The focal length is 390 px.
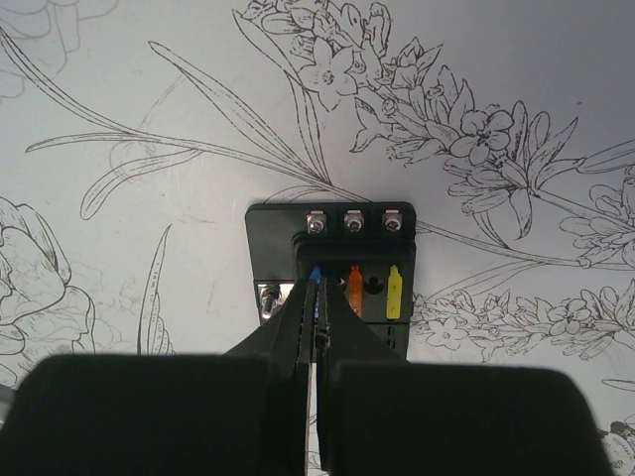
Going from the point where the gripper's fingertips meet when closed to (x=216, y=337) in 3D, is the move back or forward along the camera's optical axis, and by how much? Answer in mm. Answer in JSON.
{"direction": "forward", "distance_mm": 53}

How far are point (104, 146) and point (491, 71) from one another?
0.151 metres

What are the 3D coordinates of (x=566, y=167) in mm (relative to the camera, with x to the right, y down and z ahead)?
(95, -28, 150)

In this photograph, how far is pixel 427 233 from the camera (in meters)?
0.167

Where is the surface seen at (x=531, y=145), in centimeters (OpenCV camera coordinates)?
(8.0, -3.6, 14.7)

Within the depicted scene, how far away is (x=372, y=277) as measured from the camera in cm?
16.3

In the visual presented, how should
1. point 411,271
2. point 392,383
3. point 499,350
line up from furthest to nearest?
point 499,350 > point 411,271 > point 392,383

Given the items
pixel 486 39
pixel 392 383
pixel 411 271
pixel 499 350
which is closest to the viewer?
pixel 392 383

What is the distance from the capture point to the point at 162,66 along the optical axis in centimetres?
14.1

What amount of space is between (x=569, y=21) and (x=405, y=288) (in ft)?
0.362

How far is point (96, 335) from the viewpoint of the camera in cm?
20.6

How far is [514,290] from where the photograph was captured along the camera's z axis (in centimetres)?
17.8

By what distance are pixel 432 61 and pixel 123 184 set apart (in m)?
0.132

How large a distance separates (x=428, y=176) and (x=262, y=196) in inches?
2.68

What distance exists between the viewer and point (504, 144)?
0.147m

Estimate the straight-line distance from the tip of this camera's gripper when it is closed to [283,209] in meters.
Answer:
0.035

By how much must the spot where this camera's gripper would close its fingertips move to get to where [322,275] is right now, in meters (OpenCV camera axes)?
(0.007, -0.003, 0.014)

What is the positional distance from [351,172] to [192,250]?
0.264 ft

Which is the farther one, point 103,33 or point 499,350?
point 499,350

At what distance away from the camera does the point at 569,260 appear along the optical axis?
0.169m

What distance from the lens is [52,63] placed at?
143mm

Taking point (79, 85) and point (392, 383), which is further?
point (79, 85)

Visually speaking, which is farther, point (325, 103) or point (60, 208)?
point (60, 208)

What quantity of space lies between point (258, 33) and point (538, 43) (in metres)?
0.096

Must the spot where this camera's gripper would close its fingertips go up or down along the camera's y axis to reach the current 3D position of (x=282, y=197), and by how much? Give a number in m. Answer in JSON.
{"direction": "up", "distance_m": 0.036}

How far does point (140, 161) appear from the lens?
159 mm

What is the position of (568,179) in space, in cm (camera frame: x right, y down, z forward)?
(9.8, -2.4, 15.3)
